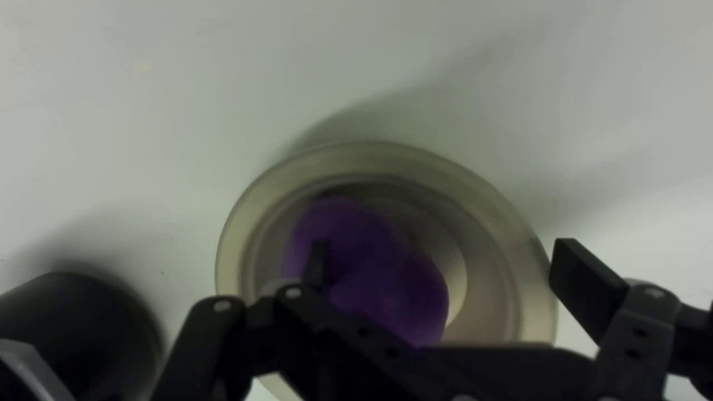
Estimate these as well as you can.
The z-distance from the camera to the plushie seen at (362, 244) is 17 centimetres.
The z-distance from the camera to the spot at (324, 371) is 10 centimetres.
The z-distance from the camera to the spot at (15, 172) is 26 centimetres.
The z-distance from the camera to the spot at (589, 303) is 13 centimetres.
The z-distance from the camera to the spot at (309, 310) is 11 centimetres.
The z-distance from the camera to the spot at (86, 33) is 22 centimetres.
